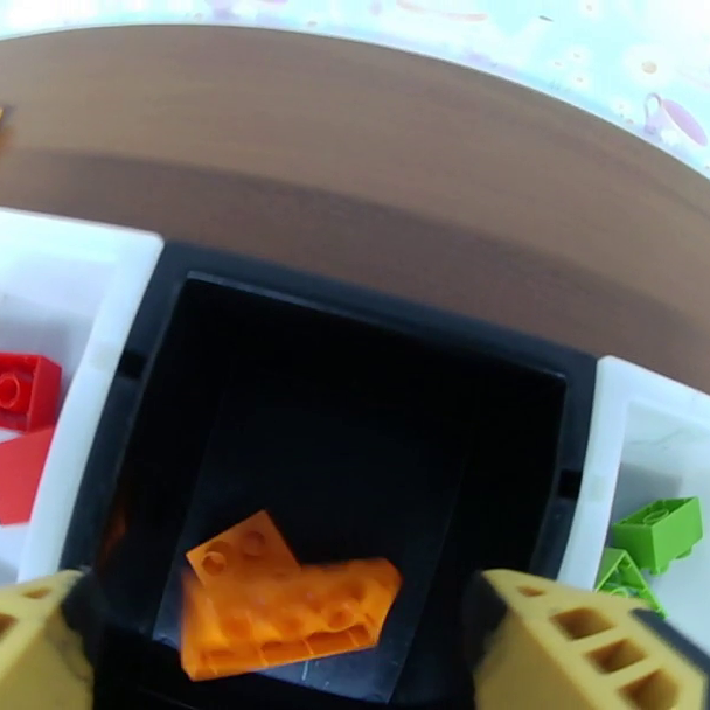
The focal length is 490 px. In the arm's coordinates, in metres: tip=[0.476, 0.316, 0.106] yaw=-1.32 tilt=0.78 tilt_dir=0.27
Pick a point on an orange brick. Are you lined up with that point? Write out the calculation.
Orange brick: at (258, 623)
Spot straight below the gripper: (306, 574)
Gap right in the image: about -0.014 m
Gap up in the image: about -0.016 m
Image right, in the arm's axes = (cos(yaw), sin(yaw)) = (cos(-1.32), sin(-1.32)) = (0.248, -0.969)
Image up, in the arm's axes = (-sin(yaw), cos(yaw)) = (0.969, 0.248)
Move = gap right * image right + gap up * image up = -0.014 * (0.248, -0.969) + (-0.016) * (0.969, 0.248) = (-0.019, 0.010) m
Goal = tip + move = (0.476, 0.316) + (-0.019, 0.010) = (0.457, 0.326) m
Length of the move = sqrt((-0.019)^2 + 0.010^2) = 0.021 m
Lined up (within 0.02 m)? 0.021 >= 0.02, so no
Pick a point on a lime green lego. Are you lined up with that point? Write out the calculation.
Lime green lego: at (660, 534)
Spot straight below the gripper: (306, 574)
Gap right in the image: about 0.135 m
Gap up in the image: about -0.002 m
Image right, in the arm's axes = (cos(yaw), sin(yaw)) = (cos(-1.32), sin(-1.32)) = (0.248, -0.969)
Image up, in the arm's axes = (-sin(yaw), cos(yaw)) = (0.969, 0.248)
Move = gap right * image right + gap up * image up = 0.135 * (0.248, -0.969) + (-0.002) * (0.969, 0.248) = (0.032, -0.131) m
Goal = tip + move = (0.476, 0.316) + (0.032, -0.131) = (0.508, 0.185) m
Length of the move = sqrt(0.032^2 + (-0.131)^2) = 0.135 m
Lined up (within 0.02 m)? 0.135 >= 0.02, so no
